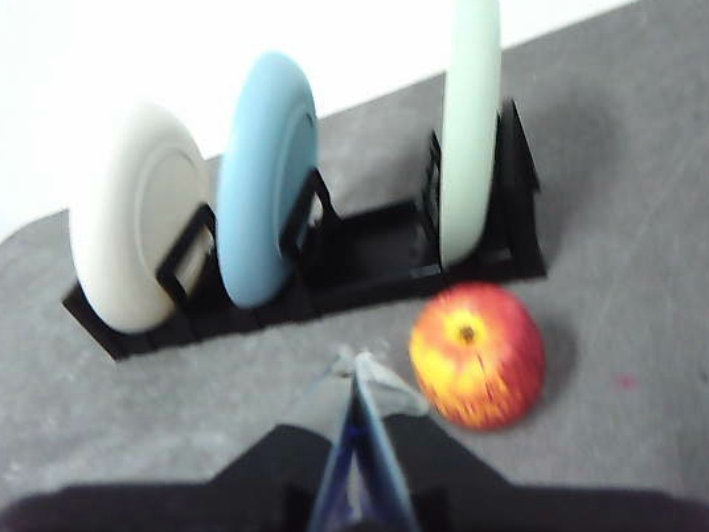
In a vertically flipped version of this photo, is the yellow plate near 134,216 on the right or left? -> Left
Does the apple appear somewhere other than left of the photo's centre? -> Yes
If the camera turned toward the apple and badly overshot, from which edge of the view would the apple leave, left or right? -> Left
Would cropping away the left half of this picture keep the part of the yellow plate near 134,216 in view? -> No
